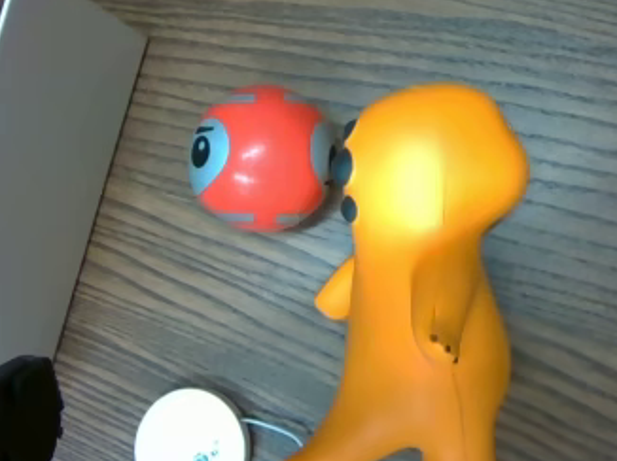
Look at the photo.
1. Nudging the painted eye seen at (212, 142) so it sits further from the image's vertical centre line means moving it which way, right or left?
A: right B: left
B
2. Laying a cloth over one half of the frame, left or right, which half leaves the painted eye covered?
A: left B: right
A
